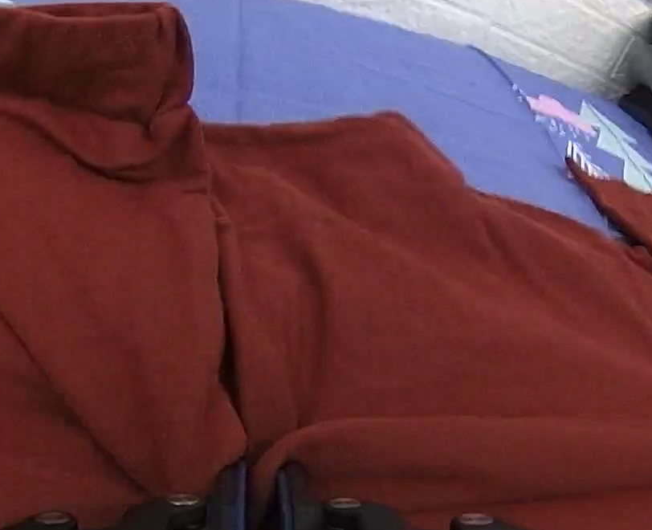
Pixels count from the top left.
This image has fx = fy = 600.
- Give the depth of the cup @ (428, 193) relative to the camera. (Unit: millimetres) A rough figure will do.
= Can't see any cup.
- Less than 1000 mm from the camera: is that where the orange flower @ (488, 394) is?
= Not found.
